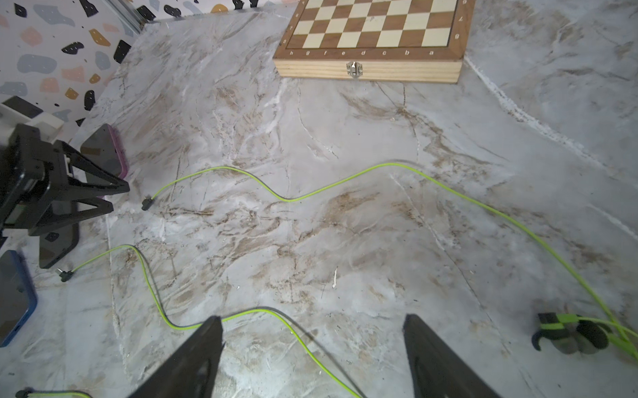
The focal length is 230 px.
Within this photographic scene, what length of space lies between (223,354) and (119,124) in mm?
456

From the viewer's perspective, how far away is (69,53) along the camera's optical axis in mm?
498

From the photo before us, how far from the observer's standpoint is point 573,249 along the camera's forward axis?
187mm

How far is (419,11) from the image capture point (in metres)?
0.276

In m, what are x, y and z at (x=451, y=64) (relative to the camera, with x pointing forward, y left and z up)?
(0.246, -0.141, 0.134)

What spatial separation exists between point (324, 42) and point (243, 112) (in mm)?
148

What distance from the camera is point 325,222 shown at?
250 millimetres

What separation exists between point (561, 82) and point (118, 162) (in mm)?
604

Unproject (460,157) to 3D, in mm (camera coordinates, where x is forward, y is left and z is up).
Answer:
(235, -143, 39)

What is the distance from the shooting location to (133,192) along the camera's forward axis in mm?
354

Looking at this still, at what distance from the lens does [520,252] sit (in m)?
0.195

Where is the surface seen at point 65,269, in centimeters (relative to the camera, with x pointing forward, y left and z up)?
(33.8, 38.9, -10.1)

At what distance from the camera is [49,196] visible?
0.716 ft

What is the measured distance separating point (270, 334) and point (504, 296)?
0.685 ft

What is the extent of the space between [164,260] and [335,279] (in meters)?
0.228

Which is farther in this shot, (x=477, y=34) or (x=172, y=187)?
(x=172, y=187)

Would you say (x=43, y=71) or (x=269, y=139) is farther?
(x=43, y=71)

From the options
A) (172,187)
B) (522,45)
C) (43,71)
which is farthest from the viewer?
(43,71)

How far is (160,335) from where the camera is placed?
258 millimetres

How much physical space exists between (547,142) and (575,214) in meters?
0.067

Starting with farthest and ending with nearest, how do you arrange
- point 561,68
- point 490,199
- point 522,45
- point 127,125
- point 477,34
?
point 127,125 > point 477,34 > point 522,45 > point 561,68 > point 490,199

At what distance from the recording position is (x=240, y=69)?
386 mm

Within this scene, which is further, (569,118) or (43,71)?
(43,71)
